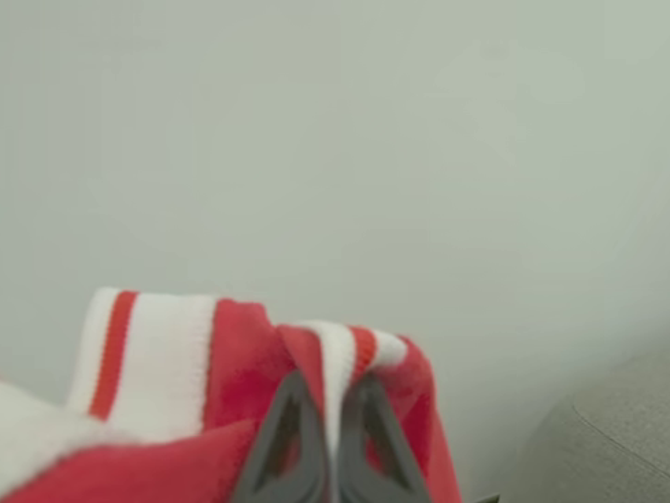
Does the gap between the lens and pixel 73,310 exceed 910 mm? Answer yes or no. No
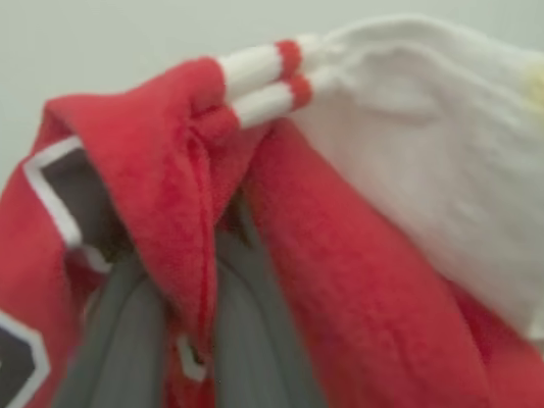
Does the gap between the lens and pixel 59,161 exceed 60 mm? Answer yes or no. Yes
